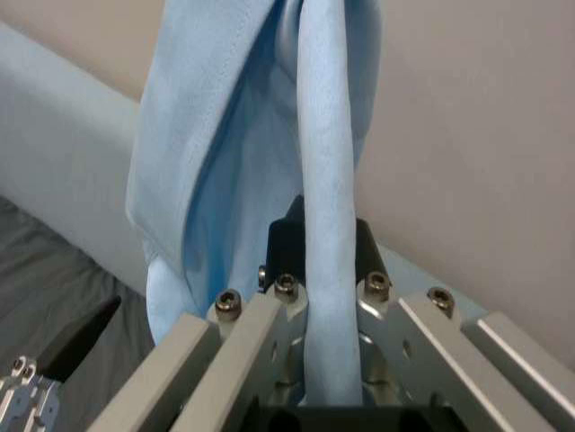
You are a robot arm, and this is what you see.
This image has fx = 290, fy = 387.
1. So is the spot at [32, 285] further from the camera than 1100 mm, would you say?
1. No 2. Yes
1
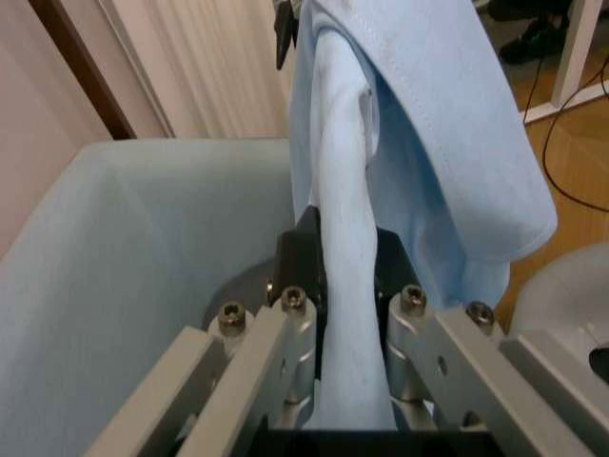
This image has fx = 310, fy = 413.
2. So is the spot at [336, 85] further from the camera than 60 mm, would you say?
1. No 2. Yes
2
